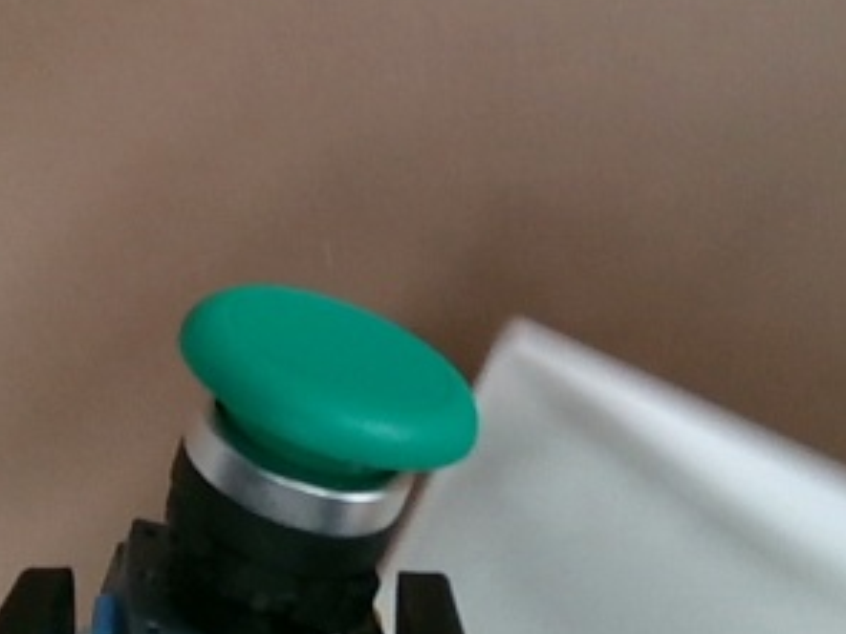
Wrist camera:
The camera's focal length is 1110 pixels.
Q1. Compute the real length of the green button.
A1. approx. 3.7 cm

